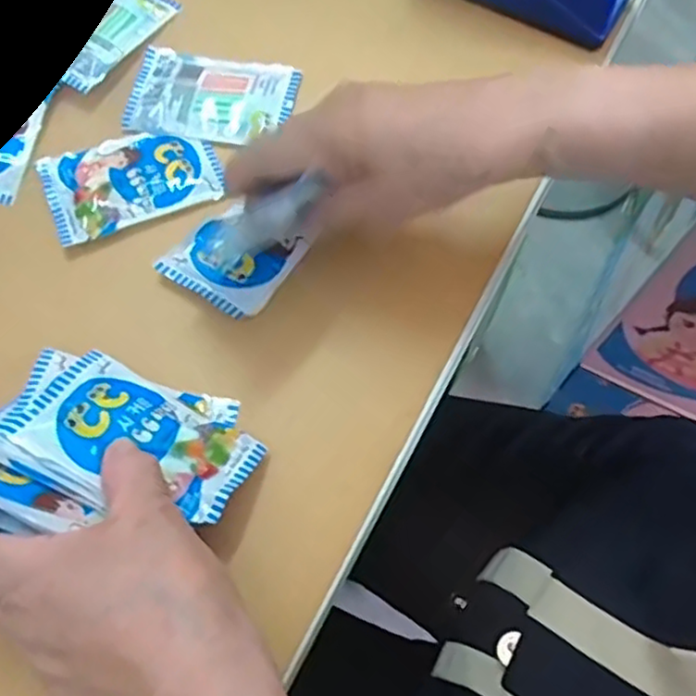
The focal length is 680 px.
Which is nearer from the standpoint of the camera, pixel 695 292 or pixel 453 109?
pixel 453 109

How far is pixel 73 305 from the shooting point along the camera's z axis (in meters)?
0.389

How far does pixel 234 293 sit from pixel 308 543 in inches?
5.50

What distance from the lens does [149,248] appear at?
0.393 metres

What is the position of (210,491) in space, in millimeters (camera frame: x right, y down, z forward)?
(-64, 67, 320)

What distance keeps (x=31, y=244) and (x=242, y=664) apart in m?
0.280

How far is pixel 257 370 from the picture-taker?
367mm

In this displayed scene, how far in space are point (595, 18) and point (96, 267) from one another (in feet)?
1.149

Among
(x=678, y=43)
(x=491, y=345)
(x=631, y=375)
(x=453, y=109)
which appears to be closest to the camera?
(x=453, y=109)

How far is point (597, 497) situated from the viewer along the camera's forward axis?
0.412m

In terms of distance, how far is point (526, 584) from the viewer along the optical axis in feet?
1.272

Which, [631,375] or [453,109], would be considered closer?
[453,109]

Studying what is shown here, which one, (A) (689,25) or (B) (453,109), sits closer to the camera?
(B) (453,109)

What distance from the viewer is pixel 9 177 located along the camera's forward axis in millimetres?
418

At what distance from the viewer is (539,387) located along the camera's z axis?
1.056 meters

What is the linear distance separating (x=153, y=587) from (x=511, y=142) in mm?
235

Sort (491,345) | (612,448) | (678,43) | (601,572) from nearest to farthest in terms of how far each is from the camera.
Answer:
(601,572) < (612,448) < (491,345) < (678,43)

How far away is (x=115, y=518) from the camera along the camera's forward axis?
274 mm

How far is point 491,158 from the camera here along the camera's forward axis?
0.305m

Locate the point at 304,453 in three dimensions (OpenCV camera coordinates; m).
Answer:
(-0.023, 0.056, 0.360)

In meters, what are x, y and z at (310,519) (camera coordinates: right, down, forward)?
(-0.019, 0.088, 0.352)

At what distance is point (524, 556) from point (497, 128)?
0.251 meters

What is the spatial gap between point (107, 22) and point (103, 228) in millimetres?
157
